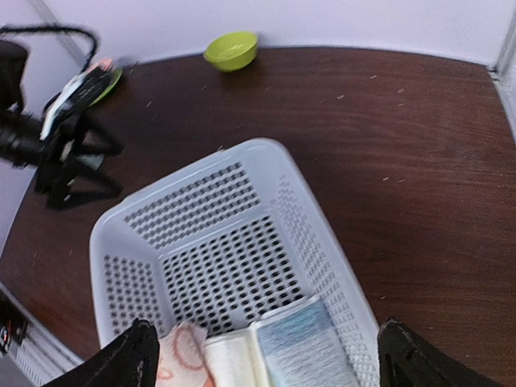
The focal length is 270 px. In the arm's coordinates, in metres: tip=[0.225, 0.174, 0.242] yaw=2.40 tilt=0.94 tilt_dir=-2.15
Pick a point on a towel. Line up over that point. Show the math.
Towel: at (298, 339)
Going straight down, the gripper lands at: (308, 332)
Error right in the image: about -0.009 m
Error up in the image: about -0.006 m
Image right, in the arm's axes = (cos(yaw), sin(yaw)) = (cos(2.40), sin(2.40)) = (-0.737, 0.675)
Image up, in the arm's axes = (-sin(yaw), cos(yaw)) = (-0.675, -0.737)
Move = error right * image right + error up * image up = -0.009 * (-0.737, 0.675) + (-0.006) * (-0.675, -0.737) = (0.011, -0.002) m
Target = tip + move = (0.225, 0.174) + (0.011, -0.002) = (0.236, 0.172) m
Distance to move = sqrt(0.011^2 + (-0.002)^2) = 0.011 m
Lined up already (within 0.02 m)? 0.011 < 0.02, so yes
